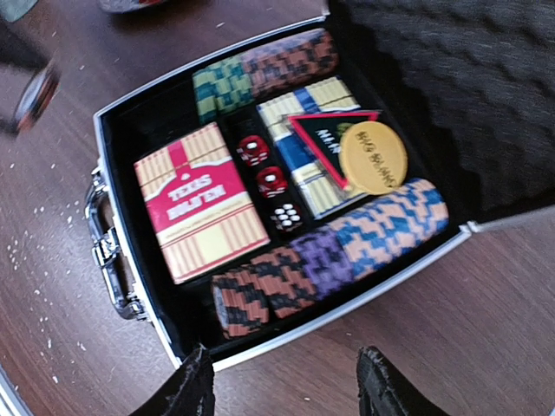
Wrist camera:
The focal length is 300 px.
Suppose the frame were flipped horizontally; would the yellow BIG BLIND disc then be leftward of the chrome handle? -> Yes.
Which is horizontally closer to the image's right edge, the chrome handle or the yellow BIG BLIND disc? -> The yellow BIG BLIND disc.
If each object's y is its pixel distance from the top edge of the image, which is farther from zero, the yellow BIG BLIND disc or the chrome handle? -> The chrome handle.
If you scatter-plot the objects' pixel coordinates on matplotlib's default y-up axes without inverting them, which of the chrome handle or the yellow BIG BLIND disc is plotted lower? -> The yellow BIG BLIND disc.
